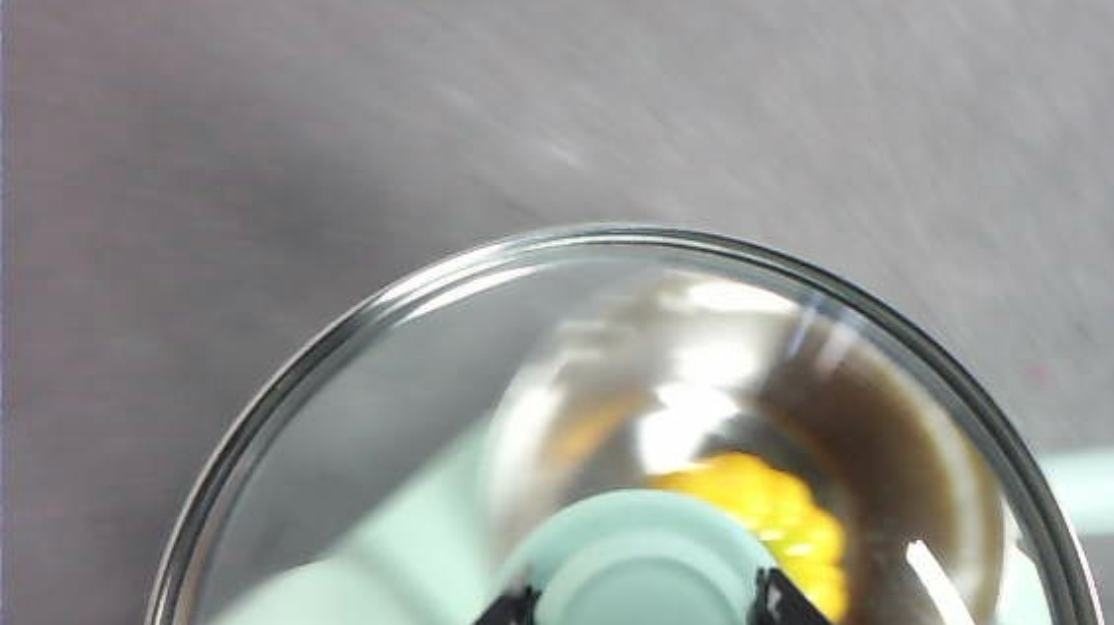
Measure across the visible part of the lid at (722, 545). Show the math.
Physical size ≈ 14.8 cm
Edges: (173, 536), (1076, 551)
Size in pixels = √((1076 - 173)² + (551 - 536)²) = 903 px
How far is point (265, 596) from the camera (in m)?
0.290
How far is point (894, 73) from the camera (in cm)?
50.1
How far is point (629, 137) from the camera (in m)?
0.465
